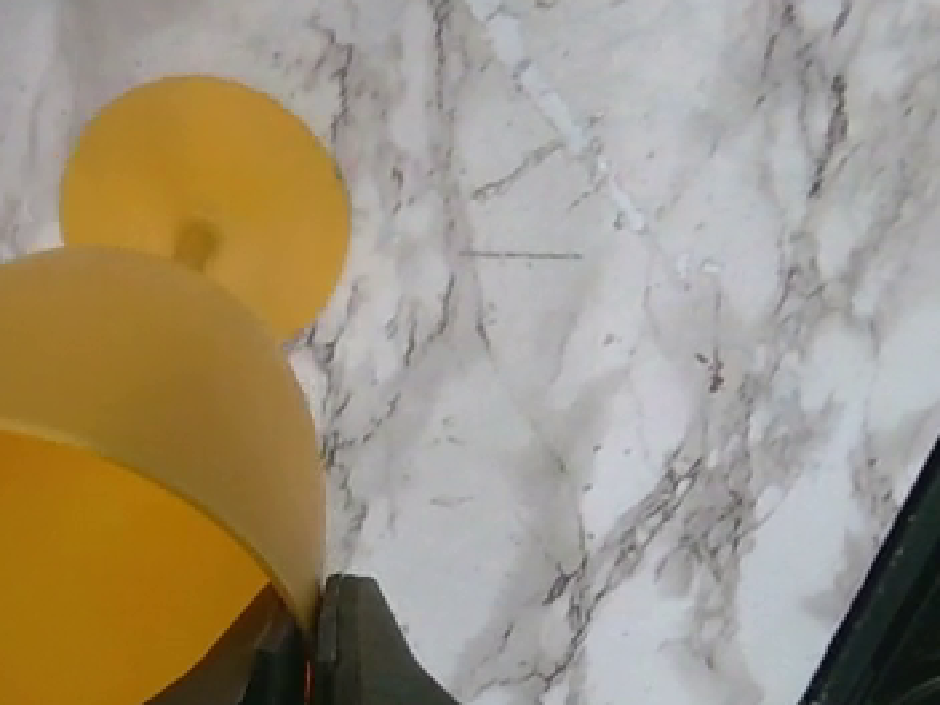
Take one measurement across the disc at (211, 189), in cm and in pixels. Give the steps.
Real span ≈ 7.0 cm
Opposite edges: (84, 134), (346, 247)
Span in the image = √((346 - 84)² + (247 - 134)²) = 285 px
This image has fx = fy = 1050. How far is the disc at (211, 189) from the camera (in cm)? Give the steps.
Distance from the camera = focal length × real span / span in the image = 1050 × 7.0 / 285 = 25.8 cm
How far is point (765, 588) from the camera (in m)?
0.348
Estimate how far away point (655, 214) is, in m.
0.273
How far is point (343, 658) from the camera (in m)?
0.109
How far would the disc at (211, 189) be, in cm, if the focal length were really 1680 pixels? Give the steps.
Distance from the camera = focal length × real span / span in the image = 1680 × 7.0 / 285 = 41.3 cm
